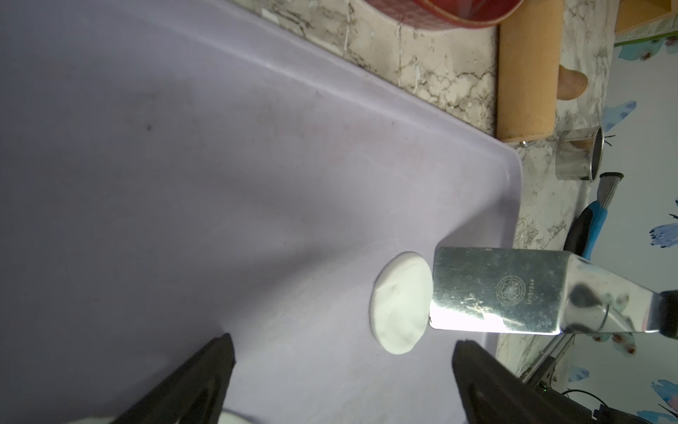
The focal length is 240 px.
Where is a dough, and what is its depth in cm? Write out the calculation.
Position in the image: (403, 286)
Endpoints: (393, 353), (408, 252)
Size in pixels = sqrt((408 - 393)**2 + (353 - 252)**2) = 102 px
Real size ~ 6.5 cm
Distance from the camera = focal length * real size / size in pixels = 240 * 6.5 / 102 = 15.3 cm
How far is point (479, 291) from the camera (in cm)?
16.7
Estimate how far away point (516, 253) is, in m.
0.163
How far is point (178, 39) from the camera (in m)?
0.078
